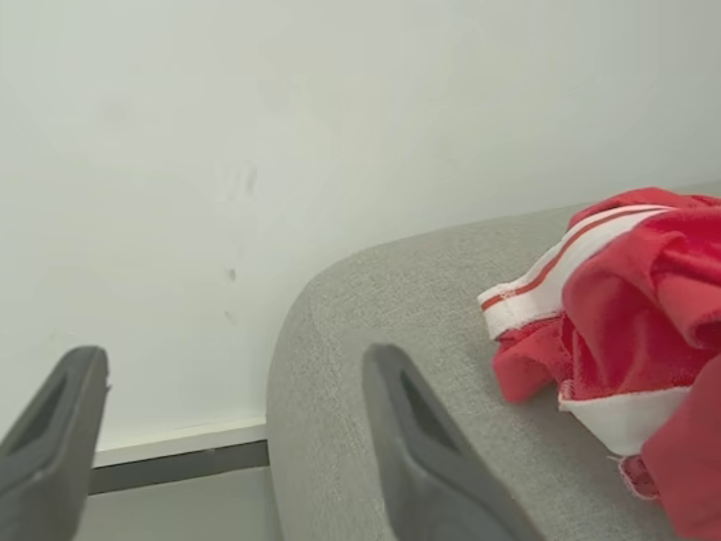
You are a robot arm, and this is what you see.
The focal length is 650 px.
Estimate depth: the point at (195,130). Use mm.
545 mm.

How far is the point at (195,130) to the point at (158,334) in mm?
202 mm.

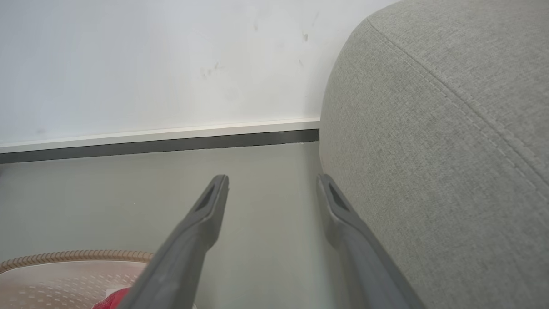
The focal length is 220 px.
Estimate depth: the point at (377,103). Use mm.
188 mm.

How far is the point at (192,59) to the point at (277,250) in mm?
396 mm.

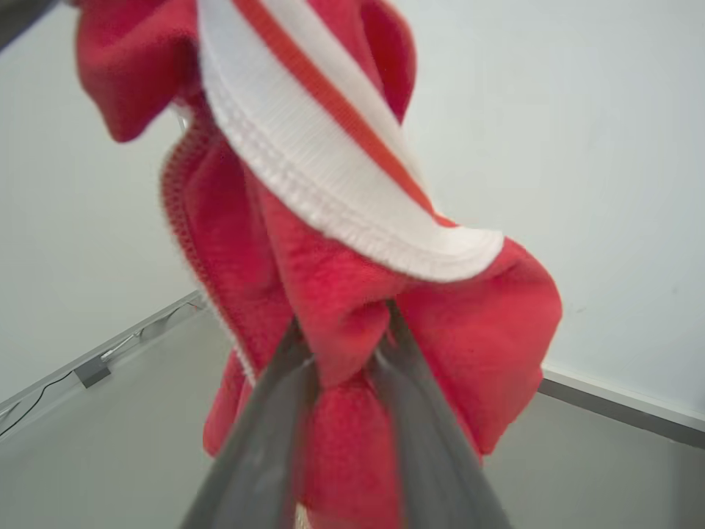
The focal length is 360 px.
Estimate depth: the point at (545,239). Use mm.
534 mm.

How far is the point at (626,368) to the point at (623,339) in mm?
54 mm.

